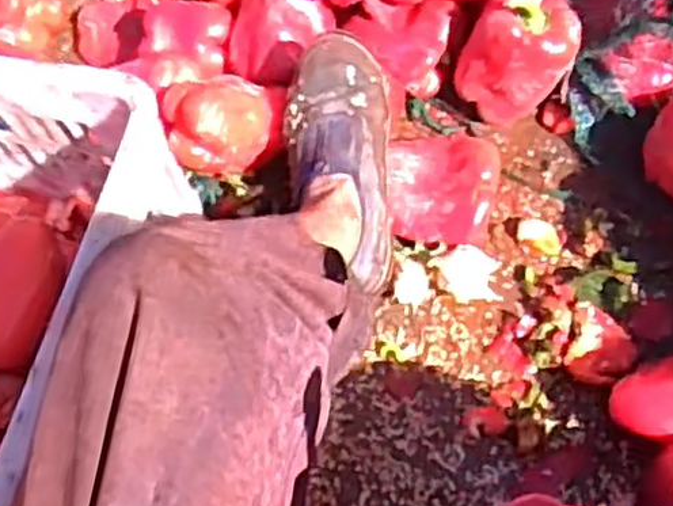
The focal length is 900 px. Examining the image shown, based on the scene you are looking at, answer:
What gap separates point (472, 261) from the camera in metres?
0.761

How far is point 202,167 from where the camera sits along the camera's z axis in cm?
81.7

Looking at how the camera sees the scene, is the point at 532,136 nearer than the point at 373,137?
No

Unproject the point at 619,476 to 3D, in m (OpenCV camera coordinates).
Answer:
(0.221, 0.175, 0.695)

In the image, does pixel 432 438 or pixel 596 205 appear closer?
pixel 432 438

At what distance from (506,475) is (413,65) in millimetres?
377

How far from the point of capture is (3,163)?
675 millimetres

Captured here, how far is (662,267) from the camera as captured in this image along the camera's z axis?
2.526 feet

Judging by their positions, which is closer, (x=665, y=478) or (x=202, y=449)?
(x=202, y=449)

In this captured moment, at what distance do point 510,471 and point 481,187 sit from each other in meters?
0.245

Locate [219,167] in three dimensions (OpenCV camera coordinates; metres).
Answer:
(-0.105, -0.077, 0.814)

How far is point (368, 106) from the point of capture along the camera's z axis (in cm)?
76.5

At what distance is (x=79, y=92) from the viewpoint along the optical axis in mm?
563

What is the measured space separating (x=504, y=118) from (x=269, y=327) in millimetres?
527

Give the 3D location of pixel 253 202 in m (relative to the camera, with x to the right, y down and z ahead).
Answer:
(-0.075, -0.045, 0.811)

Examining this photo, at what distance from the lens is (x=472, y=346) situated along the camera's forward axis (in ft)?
2.506

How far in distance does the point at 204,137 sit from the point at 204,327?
1.467ft

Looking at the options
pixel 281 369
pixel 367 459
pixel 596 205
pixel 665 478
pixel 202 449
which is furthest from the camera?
pixel 596 205

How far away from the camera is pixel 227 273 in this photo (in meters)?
0.386

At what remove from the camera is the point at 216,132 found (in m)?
0.781

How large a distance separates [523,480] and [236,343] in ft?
1.338

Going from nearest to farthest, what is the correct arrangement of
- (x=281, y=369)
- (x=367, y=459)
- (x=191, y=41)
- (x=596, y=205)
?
(x=281, y=369), (x=367, y=459), (x=596, y=205), (x=191, y=41)

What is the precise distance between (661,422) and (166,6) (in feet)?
1.953
